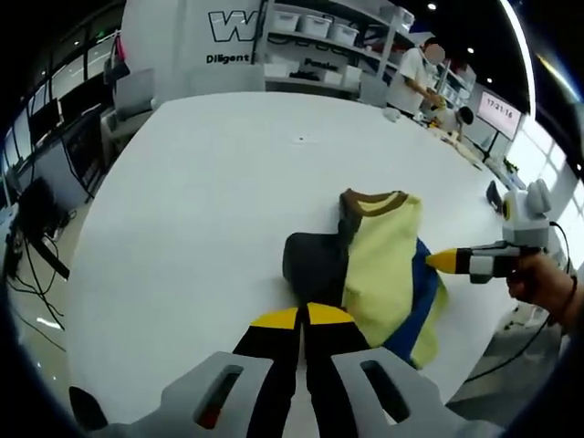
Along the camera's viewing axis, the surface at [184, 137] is 0.394 m out.
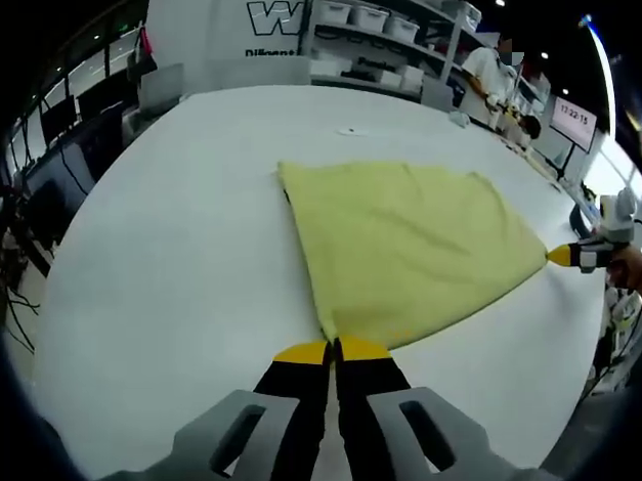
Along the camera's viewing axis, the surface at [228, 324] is 0.126 m out.
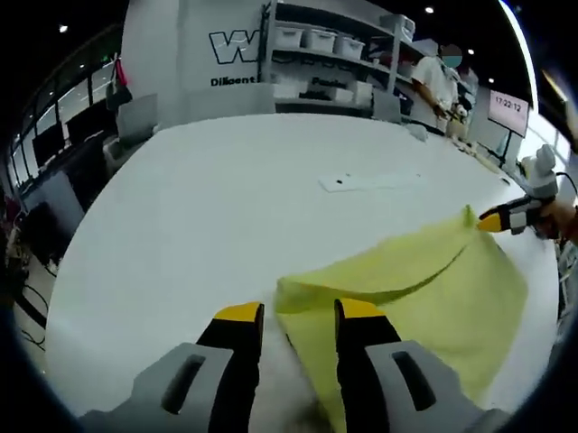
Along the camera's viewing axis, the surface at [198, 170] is 0.314 m out.
